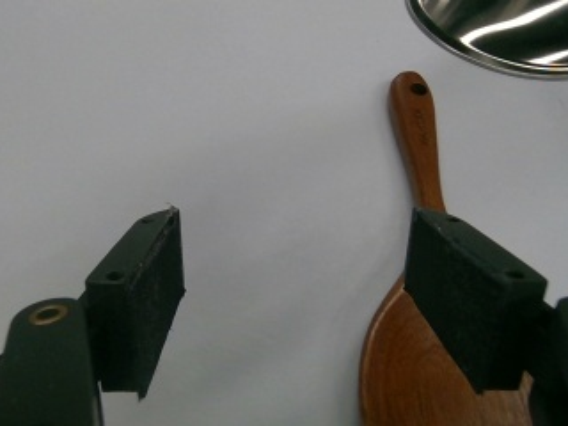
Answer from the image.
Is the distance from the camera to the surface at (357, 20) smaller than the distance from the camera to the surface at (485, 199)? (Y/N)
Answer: N
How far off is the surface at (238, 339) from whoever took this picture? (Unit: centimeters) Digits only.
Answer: 15.5
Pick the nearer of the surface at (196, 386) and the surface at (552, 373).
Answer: surface at (552, 373)
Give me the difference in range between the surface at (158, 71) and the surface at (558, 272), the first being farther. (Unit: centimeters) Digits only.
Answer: 5.1
